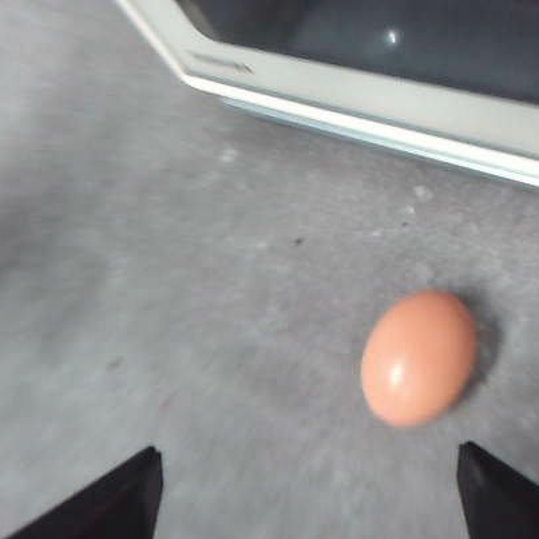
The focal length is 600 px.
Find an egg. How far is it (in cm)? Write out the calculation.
Location: (417, 356)
Endpoints: (386, 422), (451, 293)
Size in pixels = √((451 − 386)² + (422 − 293)²) = 144 px
Actual size ≈ 6.0 cm
Depth = focal length × actual size / size in pixels = 600 × 6.0 / 144 = 25.0 cm
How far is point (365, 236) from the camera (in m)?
0.31
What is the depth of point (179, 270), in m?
0.34
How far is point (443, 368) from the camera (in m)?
0.24
